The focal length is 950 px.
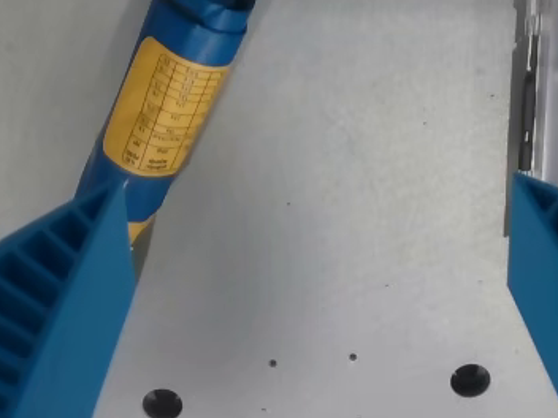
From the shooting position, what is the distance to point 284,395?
0.444 meters

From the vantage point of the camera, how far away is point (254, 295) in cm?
42.0

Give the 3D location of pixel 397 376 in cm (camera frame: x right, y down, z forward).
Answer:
(5.4, 7.7, 43.7)

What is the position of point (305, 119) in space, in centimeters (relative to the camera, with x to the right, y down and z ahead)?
(1.0, -3.6, 38.0)

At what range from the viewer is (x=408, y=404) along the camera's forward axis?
44.5 centimetres

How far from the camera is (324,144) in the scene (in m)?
0.385

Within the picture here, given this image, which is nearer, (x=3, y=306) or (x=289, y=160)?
(x=3, y=306)

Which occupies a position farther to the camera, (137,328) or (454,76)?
(137,328)

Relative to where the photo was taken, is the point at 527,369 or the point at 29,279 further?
the point at 527,369

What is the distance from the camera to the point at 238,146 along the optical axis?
0.387m

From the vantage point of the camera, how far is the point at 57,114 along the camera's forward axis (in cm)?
38.3

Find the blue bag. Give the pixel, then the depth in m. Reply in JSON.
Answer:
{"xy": [171, 94], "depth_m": 0.341}

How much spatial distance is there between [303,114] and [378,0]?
0.177 feet

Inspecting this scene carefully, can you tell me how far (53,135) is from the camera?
0.387 m

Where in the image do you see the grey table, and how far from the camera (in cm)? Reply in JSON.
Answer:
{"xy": [354, 86], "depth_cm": 37.3}

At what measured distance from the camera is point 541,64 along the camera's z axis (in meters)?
0.356

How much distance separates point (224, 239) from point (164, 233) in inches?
1.00

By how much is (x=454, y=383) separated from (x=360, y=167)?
11.9 centimetres

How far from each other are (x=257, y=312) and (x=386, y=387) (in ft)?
0.233
